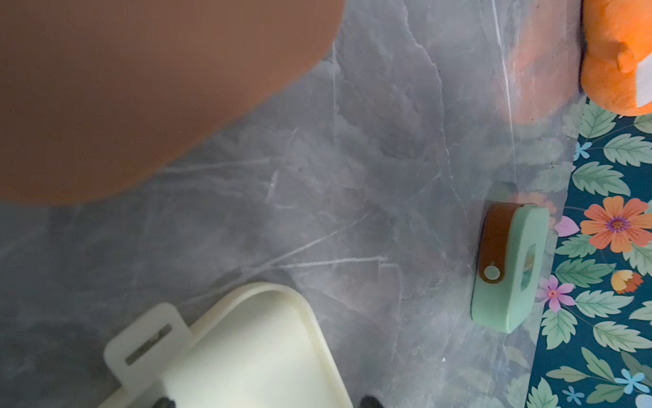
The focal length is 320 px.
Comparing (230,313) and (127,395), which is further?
(230,313)

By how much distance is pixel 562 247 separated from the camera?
67.1cm

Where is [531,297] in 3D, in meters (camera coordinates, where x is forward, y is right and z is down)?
(0.354, 0.203, 0.091)

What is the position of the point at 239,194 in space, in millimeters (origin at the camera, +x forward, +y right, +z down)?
(103, -30, -3)

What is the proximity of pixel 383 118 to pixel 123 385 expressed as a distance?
14.8cm

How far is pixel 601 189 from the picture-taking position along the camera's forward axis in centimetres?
64.9

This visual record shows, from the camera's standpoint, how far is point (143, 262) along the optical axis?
80 mm

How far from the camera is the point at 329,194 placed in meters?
0.139

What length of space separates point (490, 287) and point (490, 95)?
0.149 meters

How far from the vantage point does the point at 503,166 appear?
326mm

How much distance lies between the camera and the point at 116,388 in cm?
7.6

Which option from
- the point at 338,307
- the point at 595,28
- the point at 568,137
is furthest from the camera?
the point at 568,137

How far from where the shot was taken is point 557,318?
2.181 feet

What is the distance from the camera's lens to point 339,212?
145mm

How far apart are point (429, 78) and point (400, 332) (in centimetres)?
14.2

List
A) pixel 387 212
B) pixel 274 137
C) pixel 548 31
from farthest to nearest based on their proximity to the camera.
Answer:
pixel 548 31, pixel 387 212, pixel 274 137

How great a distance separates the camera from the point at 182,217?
8.8 cm

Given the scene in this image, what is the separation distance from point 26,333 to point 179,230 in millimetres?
43

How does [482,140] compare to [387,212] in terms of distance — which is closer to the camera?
[387,212]

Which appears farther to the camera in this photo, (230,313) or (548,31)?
(548,31)

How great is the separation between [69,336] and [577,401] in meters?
0.828

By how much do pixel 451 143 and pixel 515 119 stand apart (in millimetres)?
147

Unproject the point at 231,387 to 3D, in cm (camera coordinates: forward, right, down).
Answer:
(10.6, -3.5, 6.3)
